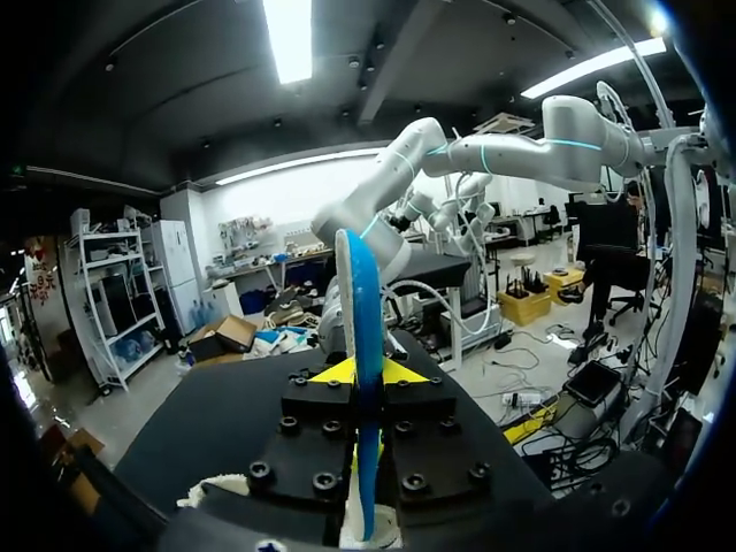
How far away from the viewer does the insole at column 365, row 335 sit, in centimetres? The camera is 9.1 centimetres from the insole at column 365, row 335.
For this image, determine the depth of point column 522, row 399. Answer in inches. It's about 39.9 inches away.
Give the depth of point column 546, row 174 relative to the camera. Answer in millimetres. About 330 millimetres.
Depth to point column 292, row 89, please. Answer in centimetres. Depth: 267.2 centimetres.
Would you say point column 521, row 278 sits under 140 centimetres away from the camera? no
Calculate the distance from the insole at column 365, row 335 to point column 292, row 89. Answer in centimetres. Just about 386.1 centimetres.
